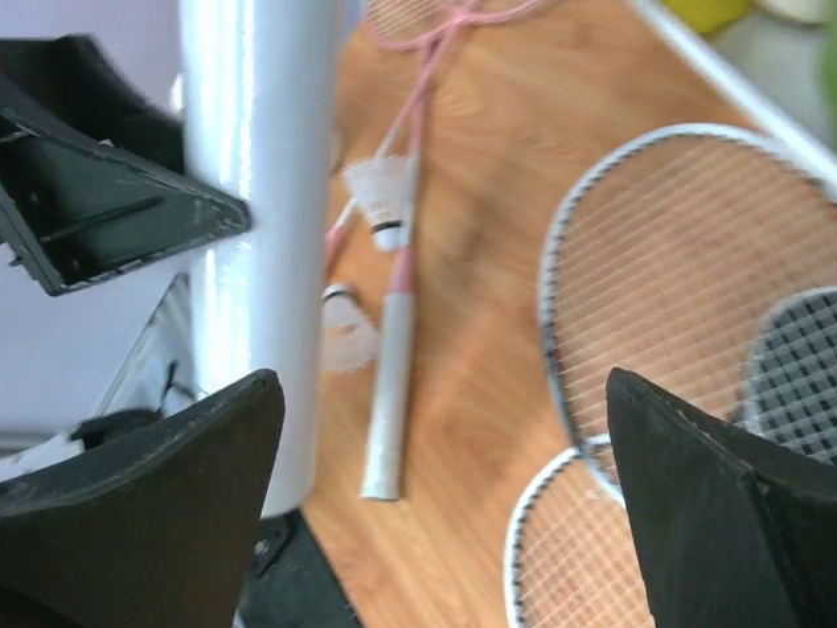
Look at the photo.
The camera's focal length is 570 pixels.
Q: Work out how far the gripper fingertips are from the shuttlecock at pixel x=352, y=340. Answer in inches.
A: I estimate 14.3 in.
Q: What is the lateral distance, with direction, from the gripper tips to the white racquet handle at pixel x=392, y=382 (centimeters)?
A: It comes to 3.8 cm to the left.
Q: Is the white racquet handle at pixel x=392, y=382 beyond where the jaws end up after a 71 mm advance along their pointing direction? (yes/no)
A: Yes.
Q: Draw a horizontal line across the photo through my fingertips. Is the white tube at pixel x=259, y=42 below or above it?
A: The white tube at pixel x=259, y=42 appears above the fingertips in the photo.
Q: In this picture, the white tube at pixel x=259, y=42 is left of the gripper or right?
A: It's left for the white tube at pixel x=259, y=42.
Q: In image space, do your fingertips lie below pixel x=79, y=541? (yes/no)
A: No.
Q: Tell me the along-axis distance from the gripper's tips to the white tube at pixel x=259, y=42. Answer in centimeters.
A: About 14.2 cm.
